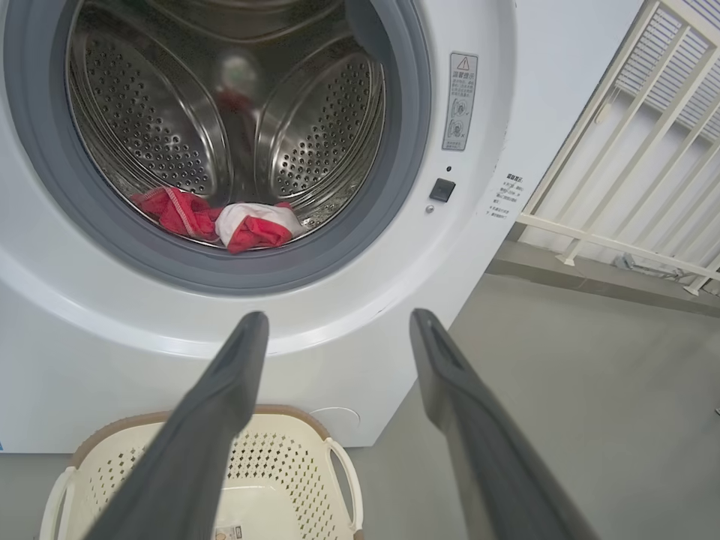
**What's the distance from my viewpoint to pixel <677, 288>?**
2132 millimeters

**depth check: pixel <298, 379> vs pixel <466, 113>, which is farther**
pixel <298, 379>

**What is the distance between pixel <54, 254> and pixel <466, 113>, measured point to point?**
396 millimeters

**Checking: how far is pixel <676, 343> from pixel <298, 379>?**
1873 millimeters

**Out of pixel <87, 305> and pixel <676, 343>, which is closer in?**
pixel <87, 305>

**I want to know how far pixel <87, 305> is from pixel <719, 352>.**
2433 millimeters

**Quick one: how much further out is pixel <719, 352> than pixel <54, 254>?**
1419 millimeters

